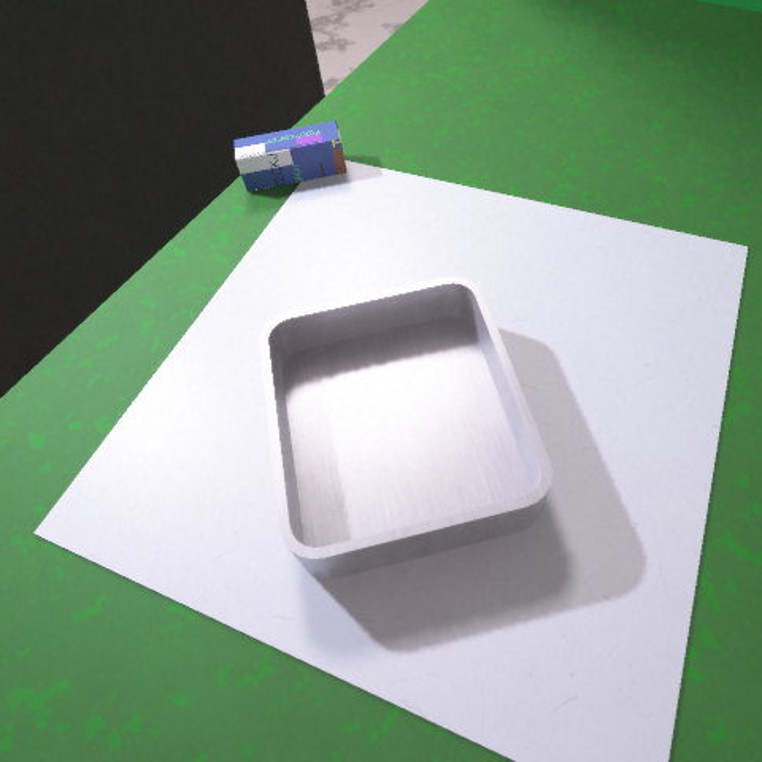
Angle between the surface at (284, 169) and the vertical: 0°
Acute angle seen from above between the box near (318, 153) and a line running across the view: 11°
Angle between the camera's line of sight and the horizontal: 56°
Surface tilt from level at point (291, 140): 1°
